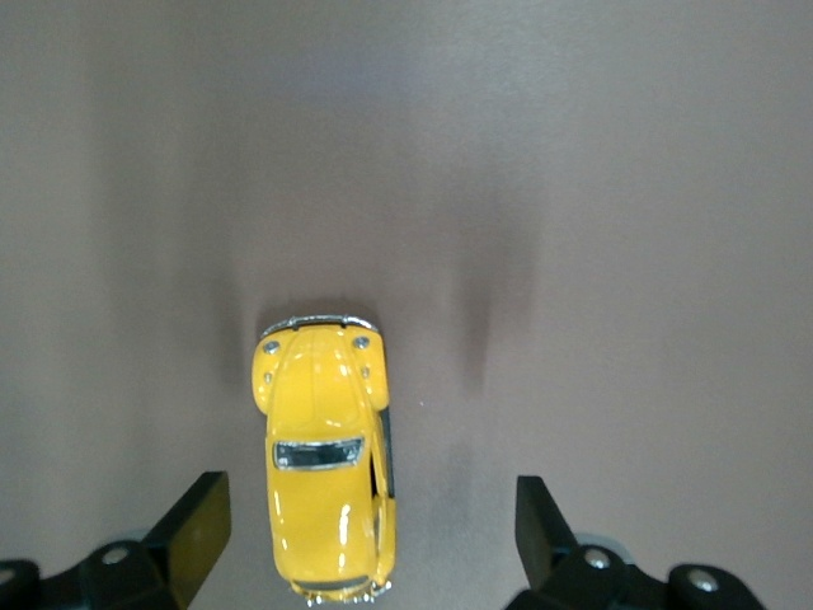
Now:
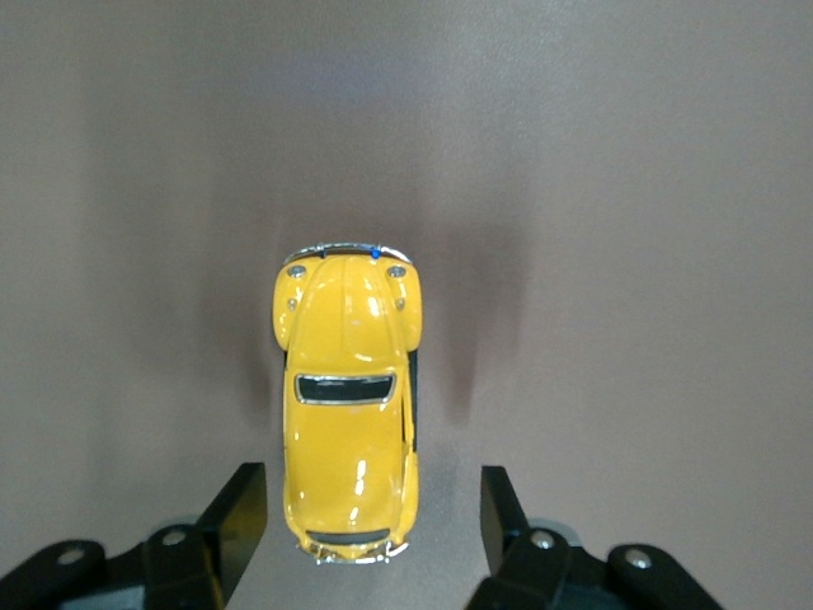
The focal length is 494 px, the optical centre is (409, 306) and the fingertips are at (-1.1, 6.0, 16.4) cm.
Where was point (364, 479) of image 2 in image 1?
[340, 532]
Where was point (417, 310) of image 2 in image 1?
[381, 374]
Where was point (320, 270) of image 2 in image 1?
[293, 343]
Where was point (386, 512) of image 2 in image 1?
[363, 562]
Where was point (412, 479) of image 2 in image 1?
[388, 525]
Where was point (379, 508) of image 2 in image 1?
[355, 559]
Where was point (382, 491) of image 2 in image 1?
[358, 542]
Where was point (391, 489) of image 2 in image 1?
[366, 540]
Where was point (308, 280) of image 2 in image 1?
[281, 354]
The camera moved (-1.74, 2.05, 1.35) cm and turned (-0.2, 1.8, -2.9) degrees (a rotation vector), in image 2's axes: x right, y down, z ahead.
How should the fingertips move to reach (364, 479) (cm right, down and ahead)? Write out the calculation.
Match in image 1: (340, 532)
Lens distortion: small
Corrected for the turn = (340, 532) rotated by (0.2, -1.8, 2.9) degrees = (313, 527)
Parallax in x = 313 - 364 = -51 px
Pixels from centre = 313 - 409 = -96 px
Depth = (focal length * move right - pixels from centre * move ahead) / parallax = (494 * (-1.74) - (-96) * 1.35) / (-51) = (-859.56 - (-129.6)) / (-51) = -729.96 / (-51) = 14.3 cm
Right of the camera = (x - centre x) * depth / focal length = (364 - 409) * 14.3 / 494 = -1.3 cm
Down from the camera = (y - centre y) * depth / focal length = (479 - 306) * 14.3 / 494 = 5.0 cm
Offset = (right, down, depth) - fingertips = (-1.3, 5.0, 14.3) - (-1.1, 6.0, 16.4) = (-0.2, -1.0, -2.1) cm
If I closed now, would that point be between the fingertips? maybe
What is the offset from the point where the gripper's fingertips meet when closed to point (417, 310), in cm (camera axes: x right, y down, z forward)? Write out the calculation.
Match in image 1: (381, 374)
Lens distortion: small
Corrected for the turn = (381, 374) rotated by (0.2, -1.8, 2.9) degrees = (362, 371)
Parallax in y = 371 - 310 = 61 px
Pixels from centre = 371 - 306 = 65 px
Depth = (focal length * move down - pixels from centre * move ahead) / parallax = (494 * 2.05 - 65 * 1.35) / 61 = (1012.7 - 87.75) / 61 = 924.95 / 61 = 15.2 cm
Right of the camera = (x - centre x) * depth / focal length = (417 - 409) * 15.2 / 494 = 0.2 cm
Down from the camera = (y - centre y) * depth / focal length = (310 - 306) * 15.2 / 494 = 0.1 cm
Offset = (right, down, depth) - fingertips = (0.2, 0.1, 15.2) - (-1.1, 6.0, 16.4) = (1.3, -5.9, -1.2) cm
If I closed now, would that point be between the fingertips? no
